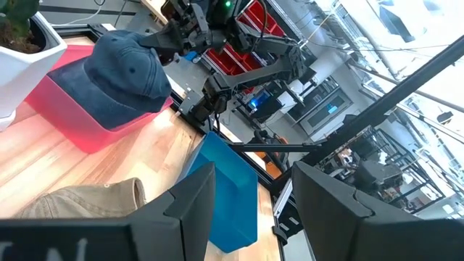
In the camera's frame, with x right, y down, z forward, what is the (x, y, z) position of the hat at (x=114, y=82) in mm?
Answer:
(-207, -88, 406)
